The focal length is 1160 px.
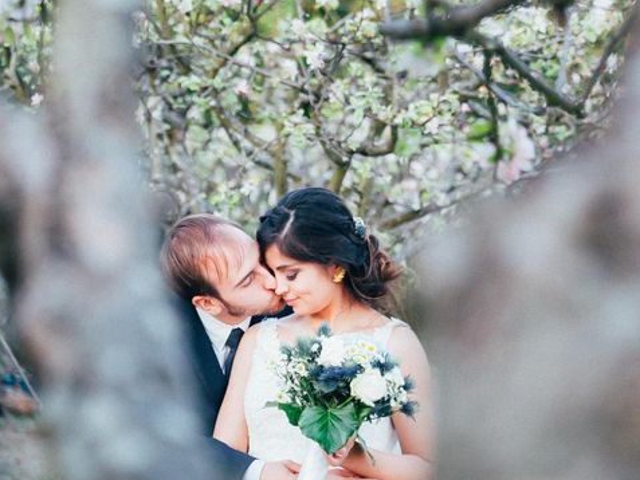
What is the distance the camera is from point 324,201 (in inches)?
152

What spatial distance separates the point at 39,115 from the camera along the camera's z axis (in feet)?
3.75

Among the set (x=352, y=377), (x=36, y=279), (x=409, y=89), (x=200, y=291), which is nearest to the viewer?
(x=36, y=279)

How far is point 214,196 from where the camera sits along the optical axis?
19.1 ft

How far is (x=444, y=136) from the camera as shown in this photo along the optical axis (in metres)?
5.81

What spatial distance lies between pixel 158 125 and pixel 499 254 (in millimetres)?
5789

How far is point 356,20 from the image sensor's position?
5788 millimetres

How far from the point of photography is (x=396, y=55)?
553cm

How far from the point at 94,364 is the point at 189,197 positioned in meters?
5.38

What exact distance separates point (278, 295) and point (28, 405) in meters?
4.59

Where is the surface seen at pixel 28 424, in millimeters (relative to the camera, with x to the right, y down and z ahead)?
(-1964, 1245, 7832)

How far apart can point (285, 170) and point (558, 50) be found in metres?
1.59

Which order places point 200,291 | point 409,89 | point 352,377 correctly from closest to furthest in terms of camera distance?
point 352,377 < point 200,291 < point 409,89

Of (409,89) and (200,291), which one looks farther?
(409,89)

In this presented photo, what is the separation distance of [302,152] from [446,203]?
1004 millimetres

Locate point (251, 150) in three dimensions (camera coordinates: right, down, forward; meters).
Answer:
(-0.38, -0.49, 6.44)

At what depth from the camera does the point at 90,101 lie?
1.13m

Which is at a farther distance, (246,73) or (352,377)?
(246,73)

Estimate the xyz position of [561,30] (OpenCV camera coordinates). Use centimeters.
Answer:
(123, -107, 593)

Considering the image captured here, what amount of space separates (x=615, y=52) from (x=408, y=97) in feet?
3.64

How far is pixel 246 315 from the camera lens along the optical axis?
393cm

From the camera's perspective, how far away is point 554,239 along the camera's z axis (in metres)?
0.73

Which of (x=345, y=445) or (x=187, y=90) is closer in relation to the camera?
(x=345, y=445)
